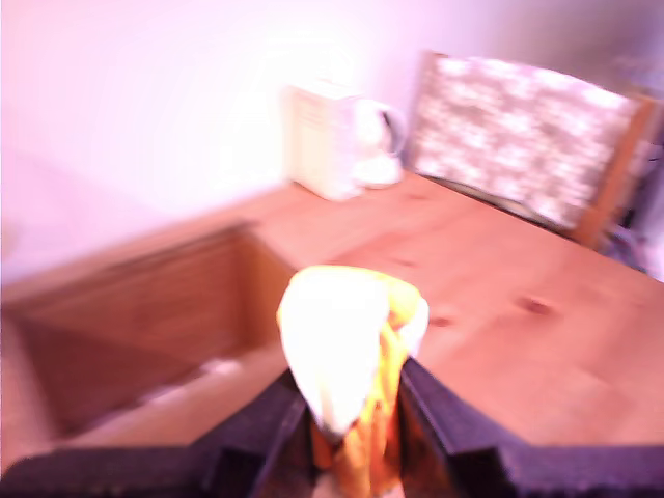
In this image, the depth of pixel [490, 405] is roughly 46.9 cm.
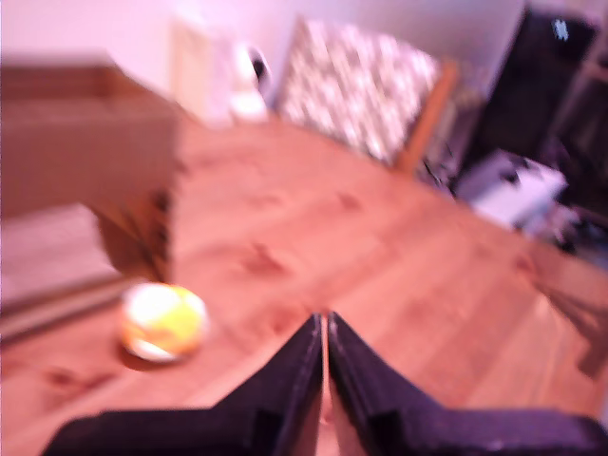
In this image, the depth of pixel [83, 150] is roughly 25.6 cm.
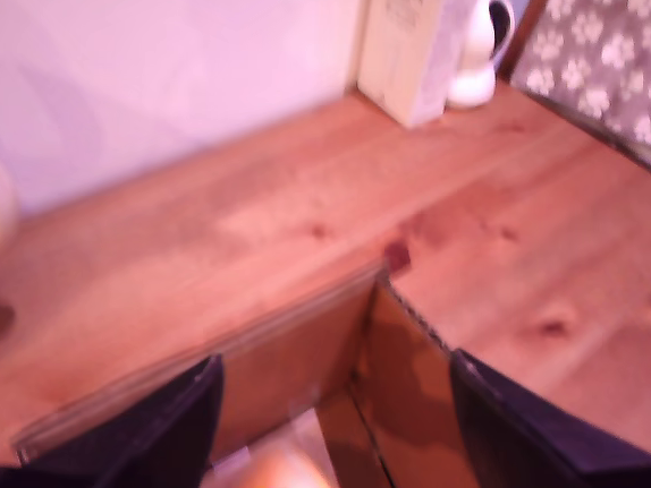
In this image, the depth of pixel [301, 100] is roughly 55.8 cm.
